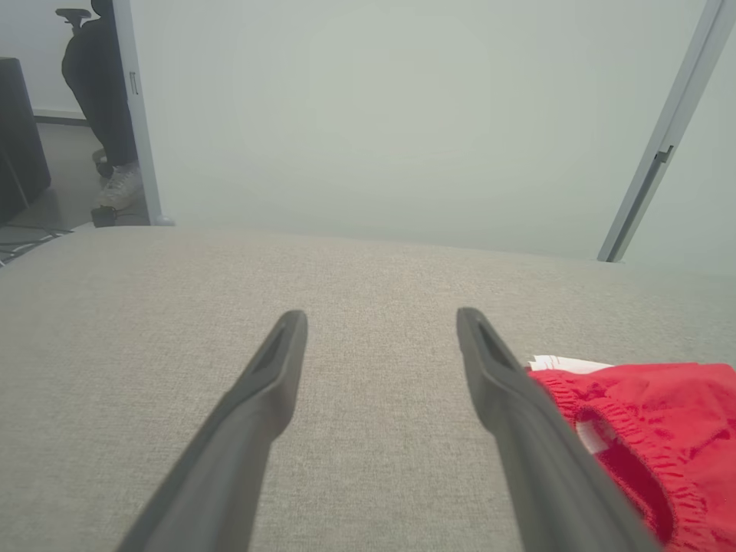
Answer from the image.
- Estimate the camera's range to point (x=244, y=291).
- 13.9 in from the camera.
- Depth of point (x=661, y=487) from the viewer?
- Close to 6.2 in.
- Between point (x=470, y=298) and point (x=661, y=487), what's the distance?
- Looks like 9.1 in.
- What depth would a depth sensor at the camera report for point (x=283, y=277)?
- Maybe 15.1 in.
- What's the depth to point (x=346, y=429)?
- It's 9.1 in away.
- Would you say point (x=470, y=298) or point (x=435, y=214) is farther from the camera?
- I think point (x=435, y=214).
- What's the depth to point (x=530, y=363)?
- I'd estimate 11.5 in.
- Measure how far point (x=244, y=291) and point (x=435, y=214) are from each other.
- Roughly 21.6 in.
